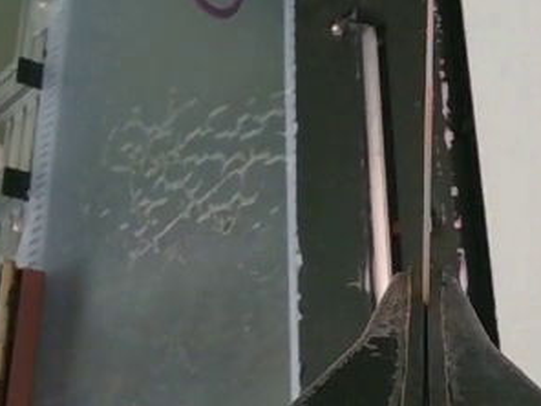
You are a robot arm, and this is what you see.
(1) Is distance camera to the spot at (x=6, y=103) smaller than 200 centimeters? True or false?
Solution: True
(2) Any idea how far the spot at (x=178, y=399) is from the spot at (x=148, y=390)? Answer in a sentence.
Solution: A straight line from the spot at (x=178, y=399) to the spot at (x=148, y=390) would be 0.036 meters long.
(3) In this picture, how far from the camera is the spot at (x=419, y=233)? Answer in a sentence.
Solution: The spot at (x=419, y=233) lies at roughly 0.407 meters from the camera.
